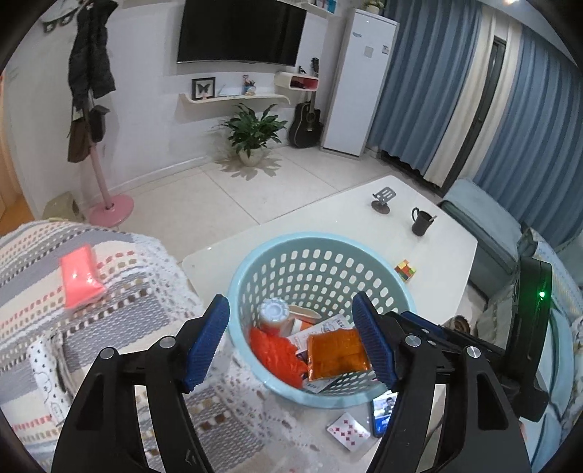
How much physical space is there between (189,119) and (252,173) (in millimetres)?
689

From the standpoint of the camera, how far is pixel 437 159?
1876 millimetres

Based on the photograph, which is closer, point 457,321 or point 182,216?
point 457,321

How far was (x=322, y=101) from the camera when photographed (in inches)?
85.26

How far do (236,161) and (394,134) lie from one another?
1773mm

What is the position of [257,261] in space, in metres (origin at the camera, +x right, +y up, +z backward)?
(-0.049, -0.030, -0.315)

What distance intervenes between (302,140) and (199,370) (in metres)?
2.455

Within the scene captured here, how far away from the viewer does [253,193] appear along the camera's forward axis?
155.7 centimetres

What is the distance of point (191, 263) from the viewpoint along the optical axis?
57.8 cm

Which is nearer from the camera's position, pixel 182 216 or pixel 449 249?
pixel 449 249

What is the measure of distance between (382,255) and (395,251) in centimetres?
7.1

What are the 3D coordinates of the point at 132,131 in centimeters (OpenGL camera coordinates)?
(-111.3, 76.7, -112.9)

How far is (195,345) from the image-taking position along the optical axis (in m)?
0.071

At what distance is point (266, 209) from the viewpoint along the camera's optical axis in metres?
1.455

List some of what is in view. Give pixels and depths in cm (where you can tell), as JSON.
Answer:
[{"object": "wall-mounted television", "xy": [241, 31]}, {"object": "phone", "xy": [383, 413], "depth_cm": 34.9}, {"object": "crocheted cover", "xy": [120, 291], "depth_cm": 15.4}, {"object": "playing card", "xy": [347, 429], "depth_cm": 33.1}, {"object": "orange foil pouch", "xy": [336, 351], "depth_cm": 30.9}, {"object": "pink packet", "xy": [78, 277]}]

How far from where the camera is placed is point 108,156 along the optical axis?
43.22 inches

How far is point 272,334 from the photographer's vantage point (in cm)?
35.6

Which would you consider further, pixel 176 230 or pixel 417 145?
pixel 417 145
